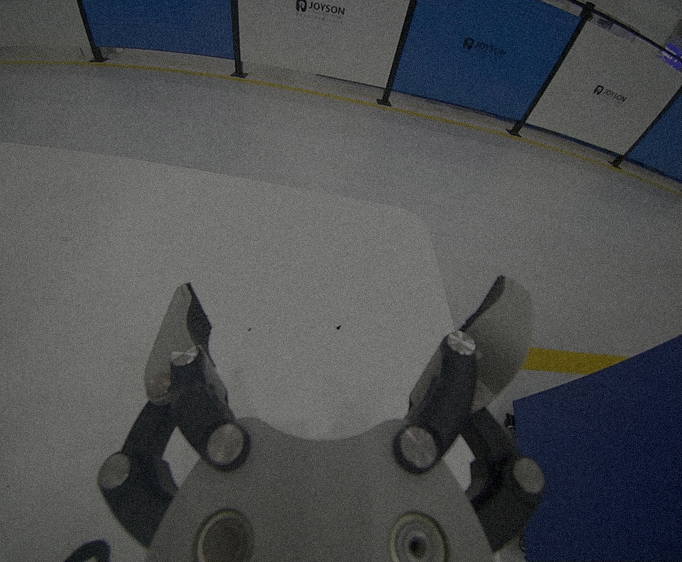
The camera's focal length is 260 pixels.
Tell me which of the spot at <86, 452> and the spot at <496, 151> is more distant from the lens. the spot at <496, 151>
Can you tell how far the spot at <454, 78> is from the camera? approx. 2.21 m
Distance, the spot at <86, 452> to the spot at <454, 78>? approx. 3.06 m
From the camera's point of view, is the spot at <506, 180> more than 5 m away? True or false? false
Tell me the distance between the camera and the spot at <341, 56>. approx. 2.14 m
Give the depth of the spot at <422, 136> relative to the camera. approx. 2.09 m
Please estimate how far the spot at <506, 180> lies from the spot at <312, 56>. approx. 1.95 m
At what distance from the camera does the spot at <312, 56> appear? approx. 2.14 m
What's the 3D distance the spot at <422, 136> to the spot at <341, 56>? approx. 1.01 m
